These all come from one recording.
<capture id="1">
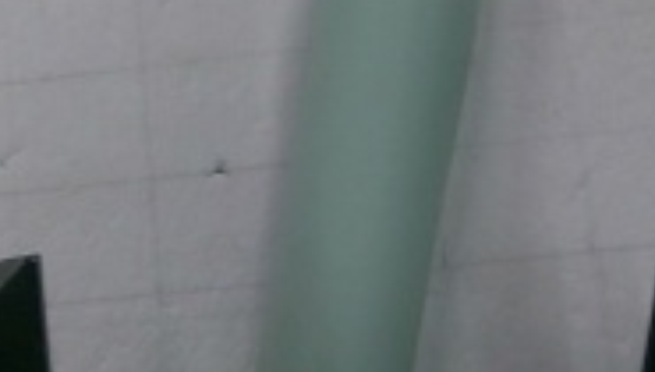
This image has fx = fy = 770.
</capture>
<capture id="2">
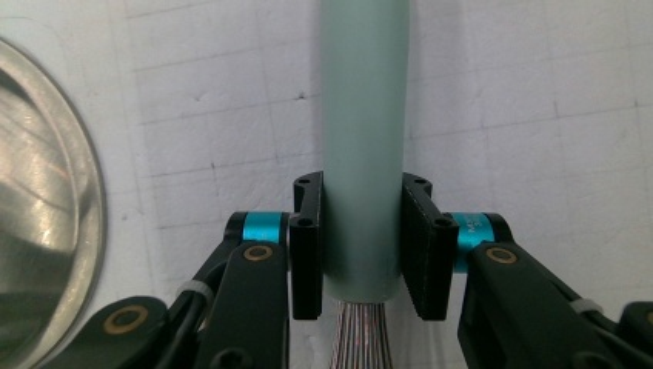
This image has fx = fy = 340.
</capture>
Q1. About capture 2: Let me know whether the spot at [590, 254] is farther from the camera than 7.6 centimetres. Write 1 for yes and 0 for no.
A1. 1

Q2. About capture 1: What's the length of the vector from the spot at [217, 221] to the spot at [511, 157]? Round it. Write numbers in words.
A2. Five centimetres

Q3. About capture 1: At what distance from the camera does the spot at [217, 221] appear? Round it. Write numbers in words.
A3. Thirteen centimetres

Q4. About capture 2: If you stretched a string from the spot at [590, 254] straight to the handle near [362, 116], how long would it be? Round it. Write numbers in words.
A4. Nine centimetres

